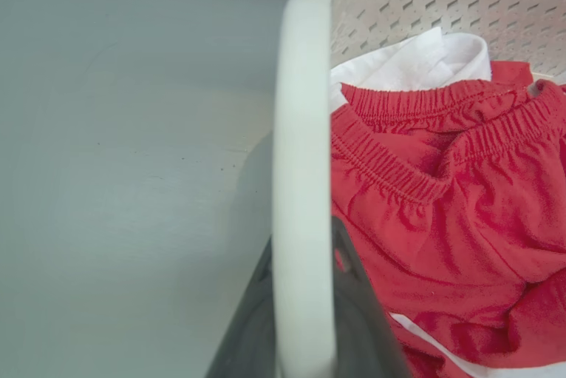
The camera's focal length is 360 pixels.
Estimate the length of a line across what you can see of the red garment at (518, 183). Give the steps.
Physical size ≈ 18.2 cm
Endpoints: (498, 62), (549, 364)
Size in the image = sqrt((549 - 498)^2 + (364 - 62)^2) = 306 px
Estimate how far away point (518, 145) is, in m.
0.188
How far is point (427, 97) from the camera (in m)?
0.201
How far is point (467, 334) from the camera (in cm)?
20.9
